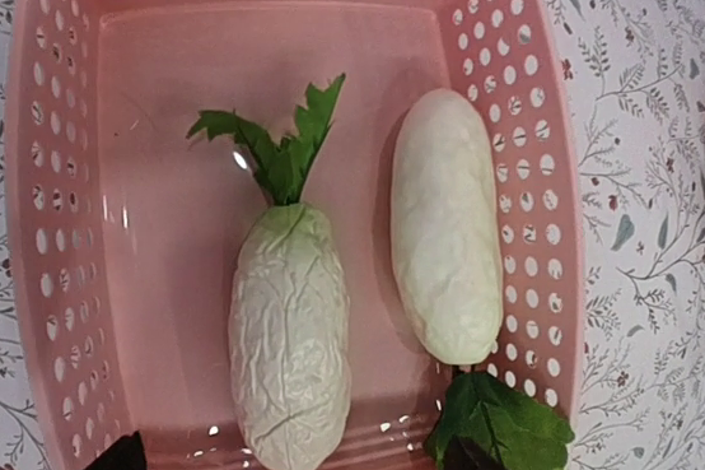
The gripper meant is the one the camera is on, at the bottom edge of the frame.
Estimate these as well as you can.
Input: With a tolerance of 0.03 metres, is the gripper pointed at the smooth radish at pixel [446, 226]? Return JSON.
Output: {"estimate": false}
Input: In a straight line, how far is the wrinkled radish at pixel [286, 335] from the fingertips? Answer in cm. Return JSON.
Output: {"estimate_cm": 7.3}
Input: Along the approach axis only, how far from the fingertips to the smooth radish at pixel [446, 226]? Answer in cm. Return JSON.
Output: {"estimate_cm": 9.6}
